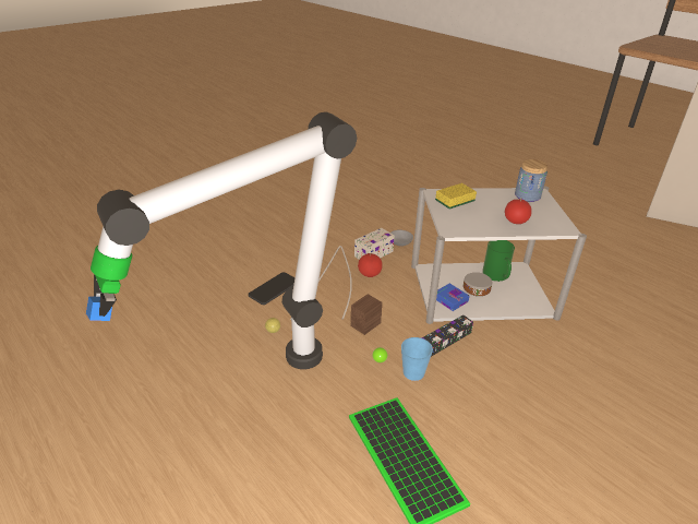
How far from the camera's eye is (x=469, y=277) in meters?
1.649

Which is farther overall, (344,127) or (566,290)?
(566,290)

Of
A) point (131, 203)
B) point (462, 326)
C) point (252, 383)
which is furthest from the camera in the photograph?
point (462, 326)

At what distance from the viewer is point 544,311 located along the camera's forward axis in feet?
5.176

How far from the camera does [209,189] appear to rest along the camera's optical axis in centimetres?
100.2

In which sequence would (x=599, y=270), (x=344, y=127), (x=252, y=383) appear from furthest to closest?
(x=599, y=270) → (x=252, y=383) → (x=344, y=127)

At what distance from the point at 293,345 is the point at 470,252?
77.0 centimetres

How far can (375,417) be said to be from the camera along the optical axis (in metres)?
1.245

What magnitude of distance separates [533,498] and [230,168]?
2.959 ft

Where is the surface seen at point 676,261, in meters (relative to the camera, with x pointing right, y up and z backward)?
(1.115, 0.002, -1.823)

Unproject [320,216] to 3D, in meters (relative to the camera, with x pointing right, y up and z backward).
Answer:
(-0.063, 0.099, -1.175)

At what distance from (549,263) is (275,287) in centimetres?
91.4

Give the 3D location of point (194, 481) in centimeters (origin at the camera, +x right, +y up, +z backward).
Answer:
(-32.3, -46.0, -112.2)

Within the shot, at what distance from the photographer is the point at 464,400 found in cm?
131.4

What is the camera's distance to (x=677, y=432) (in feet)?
4.085

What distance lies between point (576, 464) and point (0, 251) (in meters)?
1.846

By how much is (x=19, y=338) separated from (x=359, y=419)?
0.962m

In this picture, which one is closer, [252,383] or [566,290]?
[252,383]

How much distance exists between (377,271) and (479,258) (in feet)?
1.239

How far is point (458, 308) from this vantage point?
1583mm

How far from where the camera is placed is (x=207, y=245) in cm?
185.6

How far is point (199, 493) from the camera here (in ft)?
3.609

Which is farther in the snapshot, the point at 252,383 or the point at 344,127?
the point at 252,383
